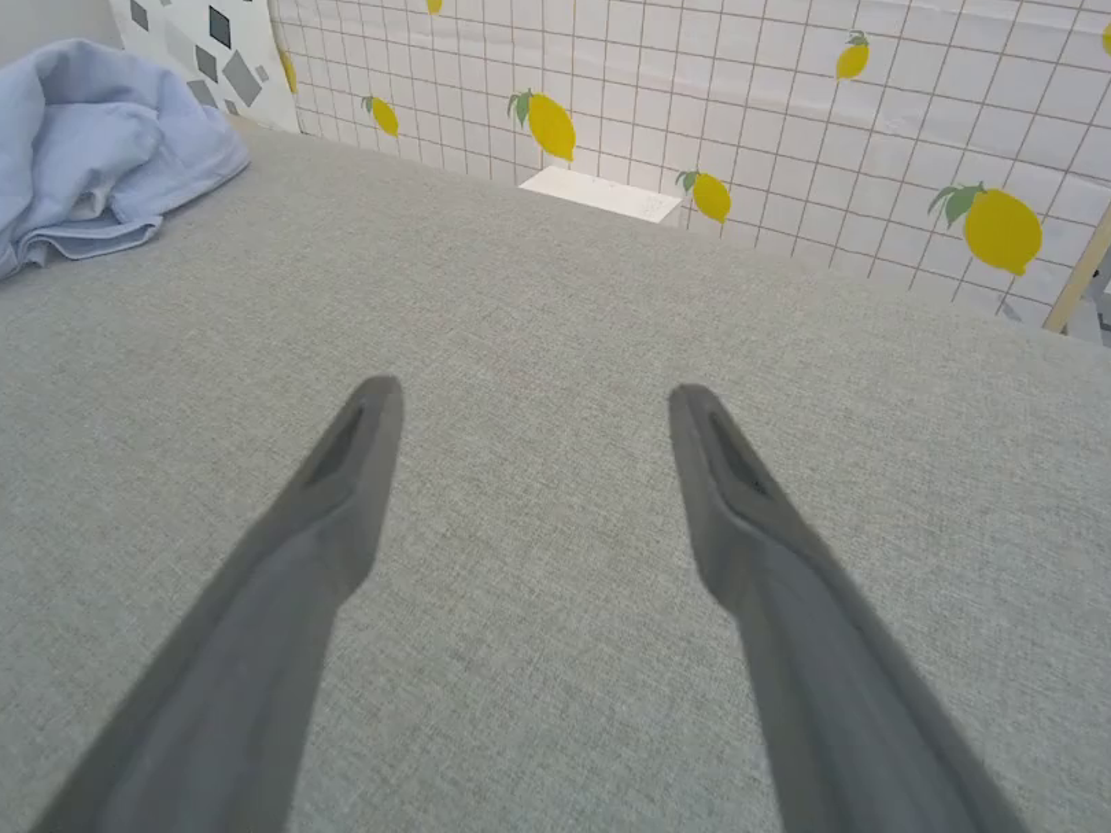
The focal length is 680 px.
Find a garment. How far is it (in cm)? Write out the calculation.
Position in the image: (58, 146)
Endpoints: (36, 50), (90, 257)
Apparent size = sqrt((90 - 36)^2 + (257 - 50)^2) = 214 px
True size ≈ 12.3 cm
Distance from the camera = focal length * true size / apparent size = 680 * 12.3 / 214 = 39.1 cm
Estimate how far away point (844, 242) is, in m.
0.85
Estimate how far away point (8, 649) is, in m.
0.21
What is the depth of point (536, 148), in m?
1.04
